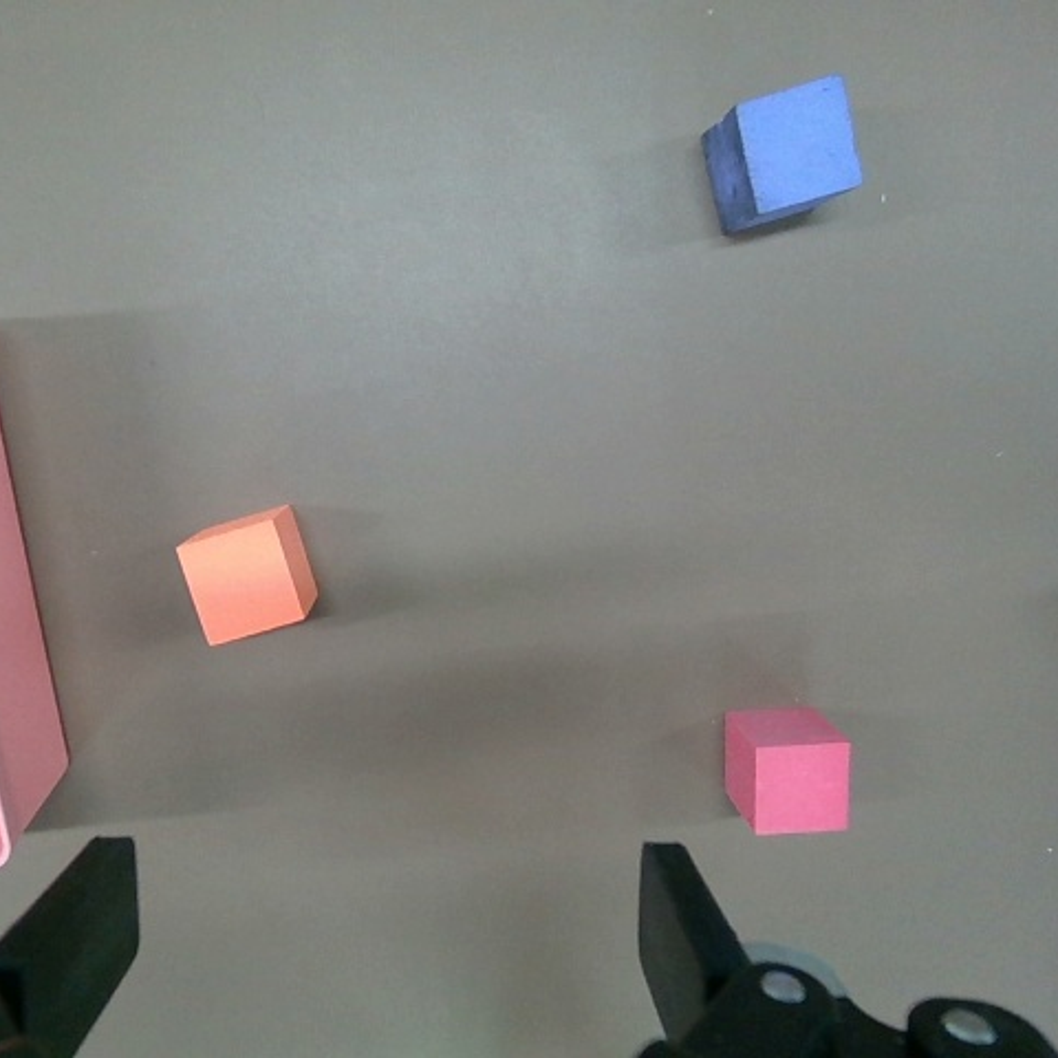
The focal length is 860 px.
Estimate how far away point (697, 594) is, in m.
0.56
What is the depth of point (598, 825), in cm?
59.1
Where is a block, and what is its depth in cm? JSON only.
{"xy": [779, 155], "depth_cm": 45.7}
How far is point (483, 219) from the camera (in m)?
0.52
